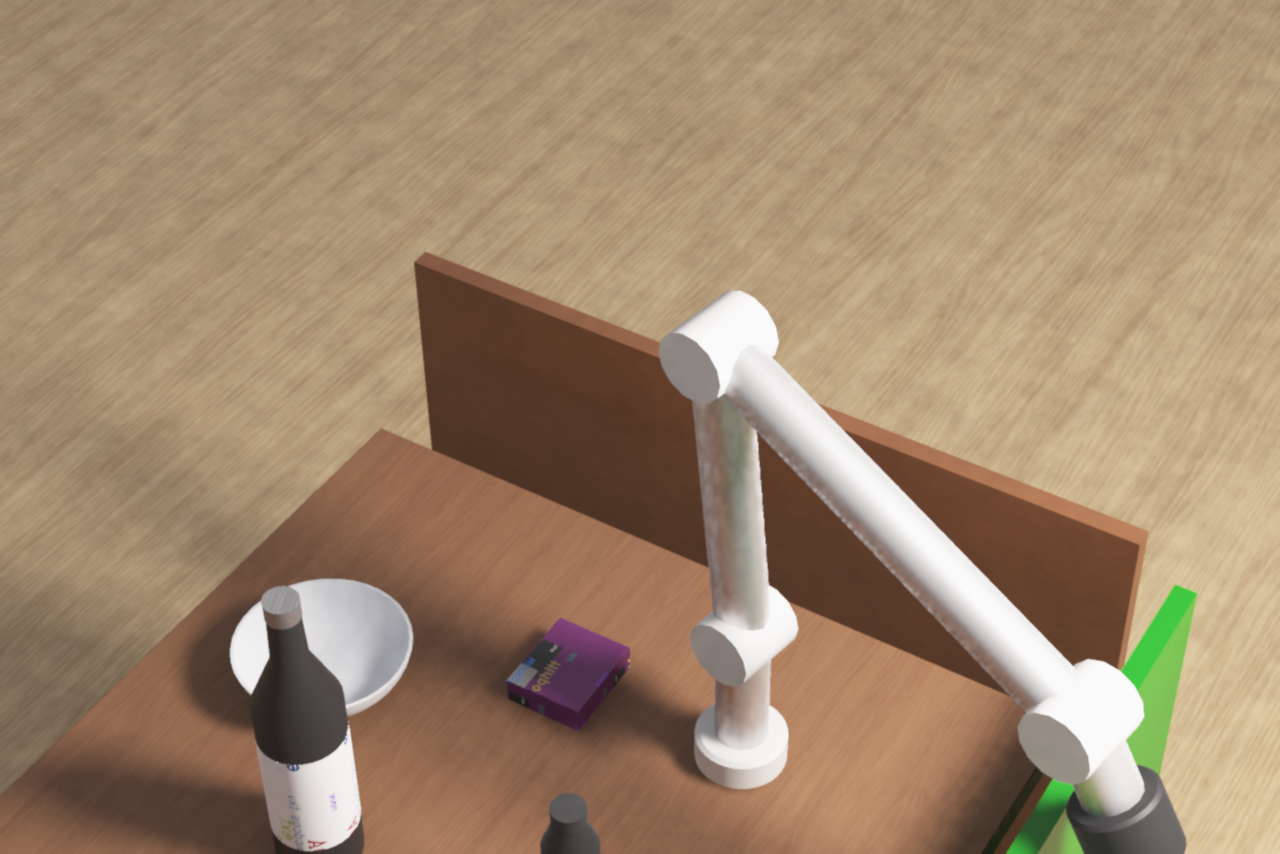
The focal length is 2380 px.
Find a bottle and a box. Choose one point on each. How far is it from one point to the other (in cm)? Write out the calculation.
Bottle: pixel (303, 740), depth ~ 189.1 cm
Box: pixel (568, 673), depth ~ 214.5 cm
Offset in the image plane ~ 20.4 cm
Depth offset = 214.5 - 189.1 = 25.4 cm
Straight-line distance = sqrt(offset in the image plane**2 + depth offset**2) = sqrt(20.4**2 + 25.4**2) = 32.6 cm
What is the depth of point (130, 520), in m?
3.23
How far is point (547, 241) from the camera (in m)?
3.68
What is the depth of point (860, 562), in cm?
230.0
